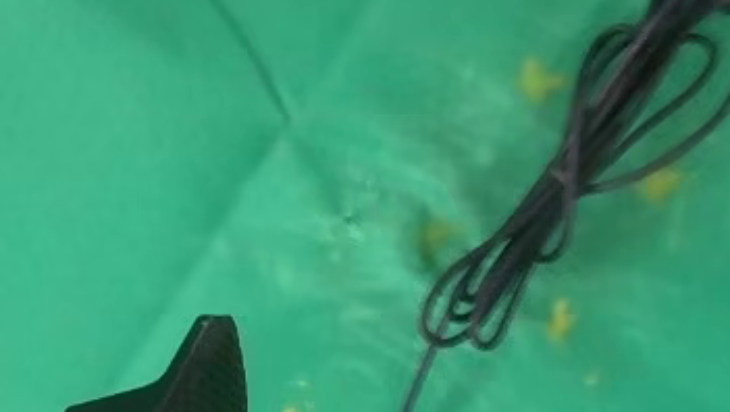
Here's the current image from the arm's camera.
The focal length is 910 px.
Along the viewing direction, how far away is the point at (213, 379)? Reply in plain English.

13.4 cm.

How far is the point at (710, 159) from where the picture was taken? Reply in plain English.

Close to 30.9 cm.

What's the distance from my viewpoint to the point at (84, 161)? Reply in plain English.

That's 30.2 cm.

